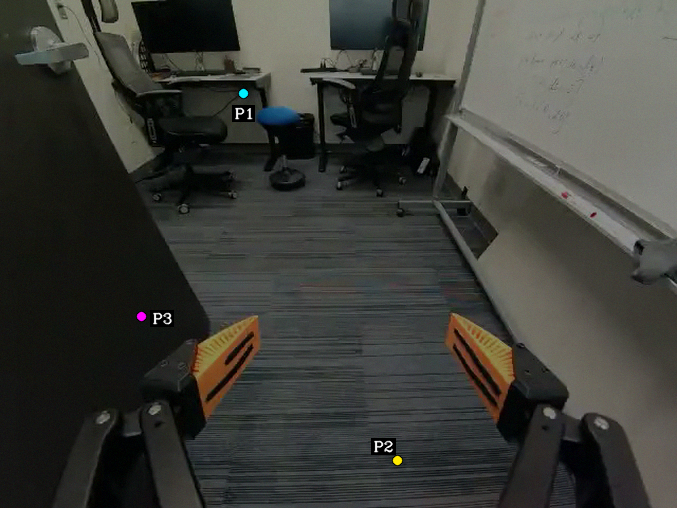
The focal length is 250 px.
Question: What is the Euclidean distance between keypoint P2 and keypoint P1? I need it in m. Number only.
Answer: 3.19

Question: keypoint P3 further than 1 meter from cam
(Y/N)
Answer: N

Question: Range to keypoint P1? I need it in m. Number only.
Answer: 2.55

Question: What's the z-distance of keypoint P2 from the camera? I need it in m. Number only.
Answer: 0.80

